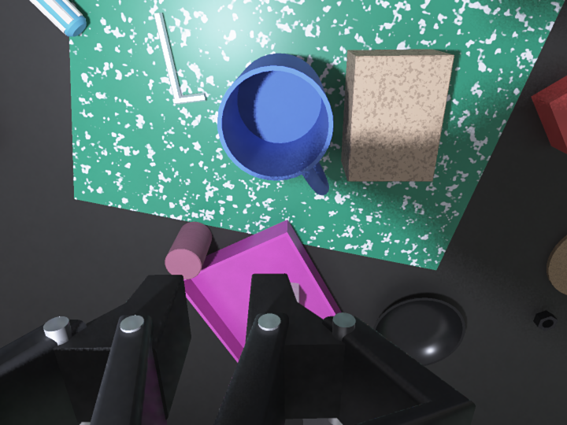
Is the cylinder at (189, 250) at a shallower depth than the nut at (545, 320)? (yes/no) Yes
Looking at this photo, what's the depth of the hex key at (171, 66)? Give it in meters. 0.334m
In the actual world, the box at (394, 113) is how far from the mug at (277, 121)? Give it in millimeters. 105mm
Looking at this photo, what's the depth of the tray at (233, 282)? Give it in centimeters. 43.8cm
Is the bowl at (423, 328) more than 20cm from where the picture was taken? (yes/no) Yes
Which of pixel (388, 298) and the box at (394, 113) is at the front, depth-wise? The box at (394, 113)
